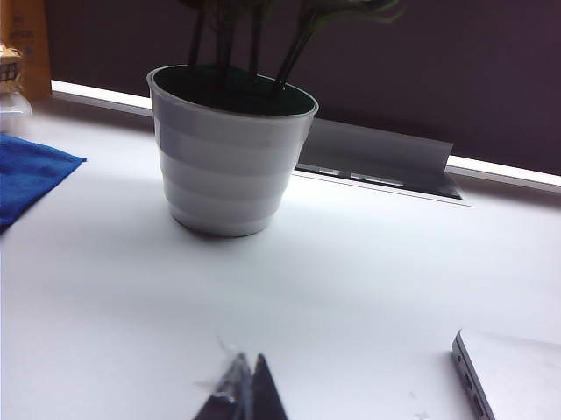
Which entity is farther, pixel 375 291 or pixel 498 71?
pixel 498 71

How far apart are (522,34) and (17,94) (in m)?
0.720

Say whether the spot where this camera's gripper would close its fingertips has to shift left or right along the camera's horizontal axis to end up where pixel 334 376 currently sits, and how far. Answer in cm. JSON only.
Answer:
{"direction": "right", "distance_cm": 4.1}

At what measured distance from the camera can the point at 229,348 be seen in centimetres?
27.8

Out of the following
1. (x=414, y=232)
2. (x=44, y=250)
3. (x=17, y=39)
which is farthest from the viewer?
(x=17, y=39)

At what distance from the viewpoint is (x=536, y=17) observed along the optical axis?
1.922 ft

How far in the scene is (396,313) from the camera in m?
0.342

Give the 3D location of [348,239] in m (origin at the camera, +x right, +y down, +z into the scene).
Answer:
(0.066, 0.031, 0.435)

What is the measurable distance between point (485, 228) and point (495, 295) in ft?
0.489

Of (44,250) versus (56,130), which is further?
(56,130)

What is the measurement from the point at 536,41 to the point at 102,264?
66.8 centimetres

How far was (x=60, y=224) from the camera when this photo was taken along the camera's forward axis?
36.4 cm

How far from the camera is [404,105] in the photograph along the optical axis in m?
0.656

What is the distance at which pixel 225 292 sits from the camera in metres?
0.326

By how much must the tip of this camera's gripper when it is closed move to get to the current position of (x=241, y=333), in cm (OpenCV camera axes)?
(-2.5, 5.2, 19.6)

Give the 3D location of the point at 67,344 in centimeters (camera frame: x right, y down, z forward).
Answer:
(-14.2, 8.6, 25.8)

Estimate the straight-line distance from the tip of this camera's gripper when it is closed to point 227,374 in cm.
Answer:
18.1

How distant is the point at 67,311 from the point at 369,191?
397mm

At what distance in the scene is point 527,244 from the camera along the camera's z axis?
50.4cm

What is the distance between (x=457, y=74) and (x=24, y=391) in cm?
66.2

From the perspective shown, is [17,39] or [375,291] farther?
[17,39]

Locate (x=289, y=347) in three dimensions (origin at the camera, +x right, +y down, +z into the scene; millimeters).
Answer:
(1, 99, 288)

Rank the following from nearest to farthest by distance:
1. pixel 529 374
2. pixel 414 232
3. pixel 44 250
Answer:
1. pixel 529 374
2. pixel 44 250
3. pixel 414 232

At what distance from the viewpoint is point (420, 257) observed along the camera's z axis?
1.407 ft

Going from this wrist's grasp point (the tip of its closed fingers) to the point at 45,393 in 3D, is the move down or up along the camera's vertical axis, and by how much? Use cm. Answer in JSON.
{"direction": "down", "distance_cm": 6.6}

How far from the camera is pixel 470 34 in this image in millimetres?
601

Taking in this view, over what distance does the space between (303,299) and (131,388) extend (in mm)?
147
